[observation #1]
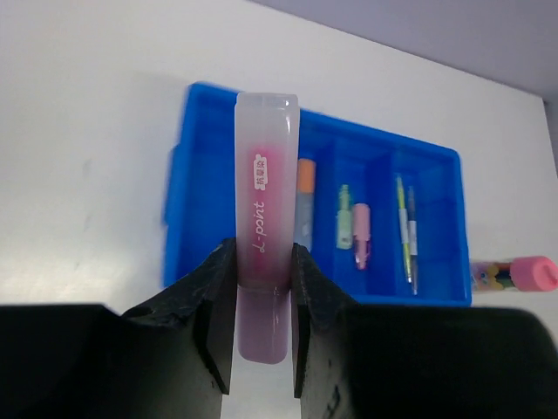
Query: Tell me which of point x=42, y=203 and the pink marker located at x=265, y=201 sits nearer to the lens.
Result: The pink marker located at x=265, y=201.
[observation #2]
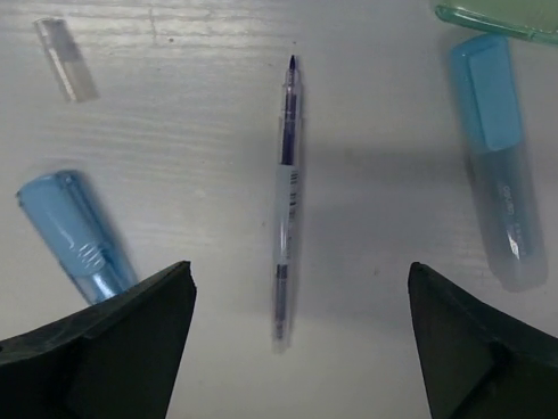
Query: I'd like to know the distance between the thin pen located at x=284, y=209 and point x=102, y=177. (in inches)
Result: 3.4 in.
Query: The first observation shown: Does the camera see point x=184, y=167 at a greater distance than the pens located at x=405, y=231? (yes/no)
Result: No.
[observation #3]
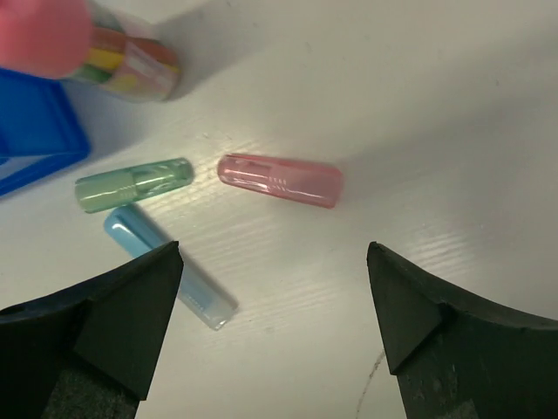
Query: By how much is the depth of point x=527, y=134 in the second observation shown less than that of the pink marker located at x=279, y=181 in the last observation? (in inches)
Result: 1.6 in.
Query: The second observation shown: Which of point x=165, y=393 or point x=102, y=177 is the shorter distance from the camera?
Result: Point x=165, y=393.
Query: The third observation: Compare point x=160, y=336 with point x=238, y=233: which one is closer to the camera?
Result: Point x=160, y=336.
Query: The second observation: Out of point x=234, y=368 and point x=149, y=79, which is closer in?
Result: Point x=149, y=79.
